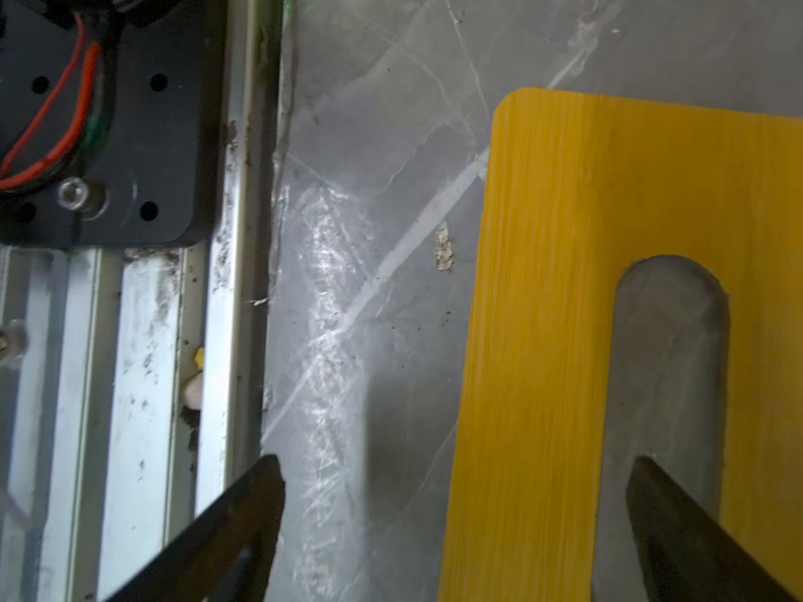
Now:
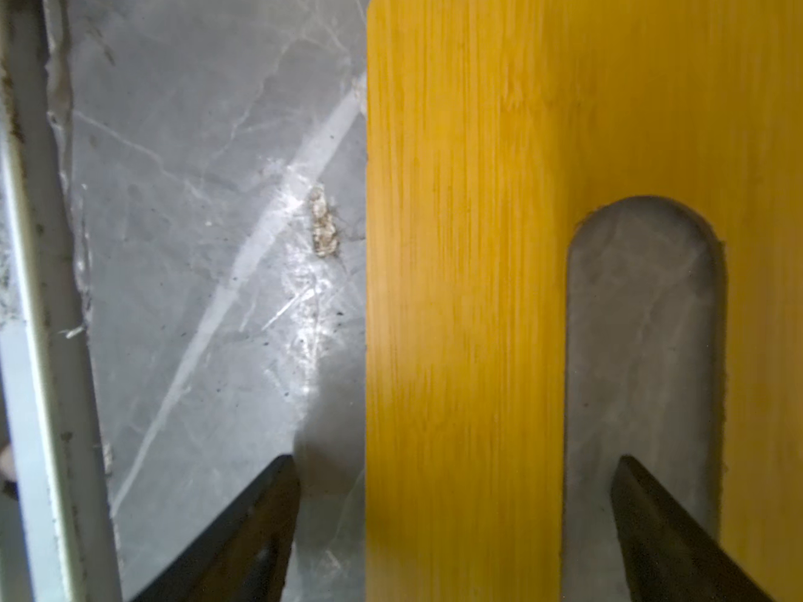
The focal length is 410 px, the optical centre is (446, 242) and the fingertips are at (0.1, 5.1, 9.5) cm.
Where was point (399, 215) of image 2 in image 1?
[501, 248]
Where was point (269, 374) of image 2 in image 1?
[392, 350]
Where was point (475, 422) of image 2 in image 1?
[540, 402]
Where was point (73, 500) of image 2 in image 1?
[236, 426]
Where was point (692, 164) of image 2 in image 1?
[707, 237]
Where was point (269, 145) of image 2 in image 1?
[414, 190]
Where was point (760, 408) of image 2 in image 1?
[751, 421]
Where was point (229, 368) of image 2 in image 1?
[364, 342]
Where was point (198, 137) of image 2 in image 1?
[367, 180]
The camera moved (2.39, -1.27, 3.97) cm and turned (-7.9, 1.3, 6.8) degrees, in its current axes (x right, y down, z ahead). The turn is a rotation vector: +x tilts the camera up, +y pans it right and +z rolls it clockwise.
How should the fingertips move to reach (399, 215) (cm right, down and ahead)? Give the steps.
Same point in image 1: (501, 248)
Lens distortion: small
With the camera's turn undone = (501, 248) rotated by (7.9, -1.3, -6.8) degrees = (489, 185)
Parallax in x = 489 - 399 = 90 px
Pixels from centre = 489 - 446 = 43 px
Depth = (focal length · move right - pixels from centre · move ahead) / parallax = (410 · 2.39 - 43 · 3.97) / 90 = (979.9 - 170.71) / 90 = 809.19 / 90 = 9.0 cm
Right of the camera = (x - centre x) · depth / focal length = (399 - 446) · 9.0 / 410 = -1.0 cm
Down from the camera = (y - centre y) · depth / focal length = (215 - 242) · 9.0 / 410 = -0.6 cm
From the fingertips = (right, down, depth) - fingertips = (-1.0, -0.6, 9.0) - (0.1, 5.1, 9.5) = (-1.1, -5.7, -0.5) cm
Between the fingers? no
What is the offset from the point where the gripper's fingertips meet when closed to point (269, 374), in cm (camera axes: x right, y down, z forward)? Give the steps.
Same point in image 1: (392, 350)
Lens distortion: small
With the camera's turn undone = (392, 350) rotated by (7.9, -1.3, -6.8) degrees = (394, 298)
Parallax in x = 394 - 269 = 125 px
Pixels from centre = 394 - 446 = -52 px
Depth = (focal length · move right - pixels from centre · move ahead) / parallax = (410 · 2.39 - (-52) · 3.97) / 125 = (979.9 - (-206.44)) / 125 = 1186.34 / 125 = 9.5 cm
Right of the camera ≈ -4.1 cm
Down from the camera ≈ 2.9 cm
From the fingertips = (right, down, depth) - fingertips = (-4.1, 2.9, 9.5) - (0.1, 5.1, 9.5) = (-4.2, -2.2, 0.0) cm
Between the fingers? no
